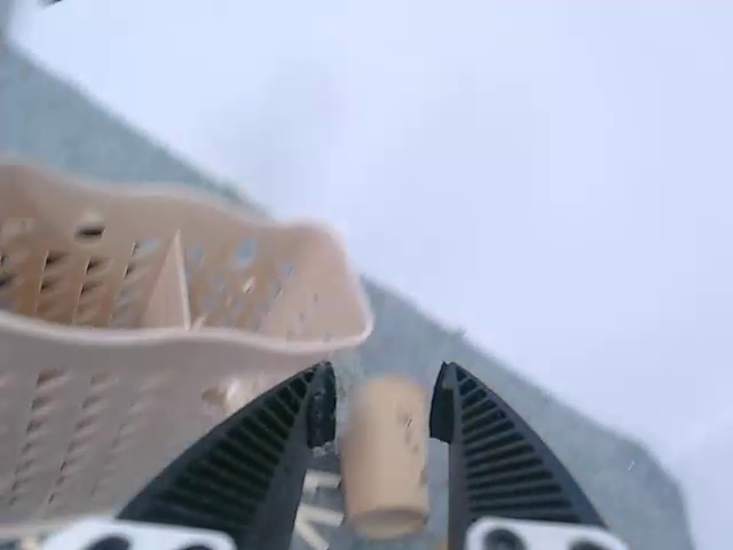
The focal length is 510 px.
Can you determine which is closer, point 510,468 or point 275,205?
point 510,468

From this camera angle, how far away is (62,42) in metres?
0.508

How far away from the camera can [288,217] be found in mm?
567

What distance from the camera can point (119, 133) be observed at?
1.642 feet

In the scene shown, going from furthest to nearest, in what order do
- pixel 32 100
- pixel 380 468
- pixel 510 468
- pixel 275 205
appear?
pixel 275 205 > pixel 32 100 > pixel 380 468 > pixel 510 468

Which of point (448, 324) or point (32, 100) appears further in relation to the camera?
point (448, 324)

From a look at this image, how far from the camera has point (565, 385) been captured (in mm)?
636

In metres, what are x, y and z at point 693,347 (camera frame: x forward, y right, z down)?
(0.589, 0.357, 0.081)

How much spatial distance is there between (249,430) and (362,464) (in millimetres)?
247

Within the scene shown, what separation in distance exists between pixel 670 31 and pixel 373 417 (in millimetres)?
401

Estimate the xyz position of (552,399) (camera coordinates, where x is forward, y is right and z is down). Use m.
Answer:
(0.606, 0.204, 0.144)

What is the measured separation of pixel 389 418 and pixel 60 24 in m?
0.490

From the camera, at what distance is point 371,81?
0.487m

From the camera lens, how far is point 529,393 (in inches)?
23.05

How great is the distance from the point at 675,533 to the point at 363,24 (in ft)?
1.983

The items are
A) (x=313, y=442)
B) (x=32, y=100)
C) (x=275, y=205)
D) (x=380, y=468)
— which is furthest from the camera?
(x=275, y=205)

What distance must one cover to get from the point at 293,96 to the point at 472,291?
0.282 meters

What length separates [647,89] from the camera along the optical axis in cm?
46.1

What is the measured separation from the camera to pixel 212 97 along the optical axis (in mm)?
515

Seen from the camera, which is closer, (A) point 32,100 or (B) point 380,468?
(B) point 380,468

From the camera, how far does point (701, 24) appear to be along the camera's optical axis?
16.90 inches

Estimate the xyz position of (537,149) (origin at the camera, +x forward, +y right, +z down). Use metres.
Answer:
(0.498, 0.153, -0.122)

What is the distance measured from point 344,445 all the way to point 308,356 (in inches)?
5.72
